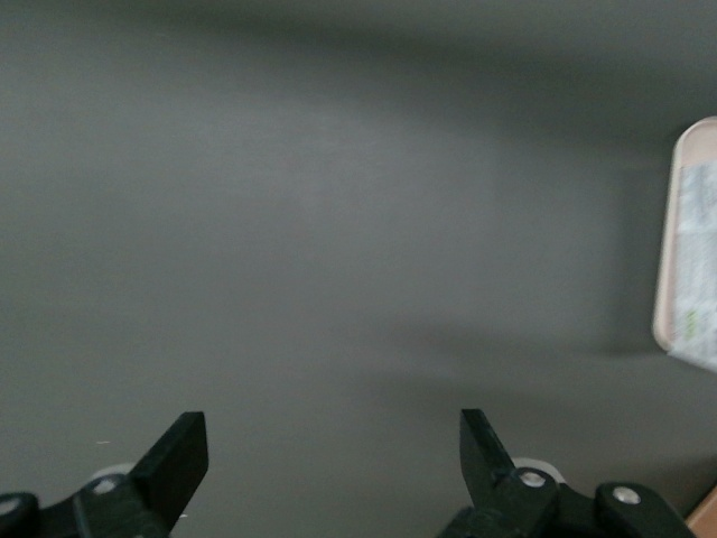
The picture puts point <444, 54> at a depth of 50.5cm.
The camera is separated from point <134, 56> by 54.0cm.
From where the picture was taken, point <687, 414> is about 52.6cm away.
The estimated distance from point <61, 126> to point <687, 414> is 86.6cm.
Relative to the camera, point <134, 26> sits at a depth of 53.5cm.
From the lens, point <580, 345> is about 52.9cm away.
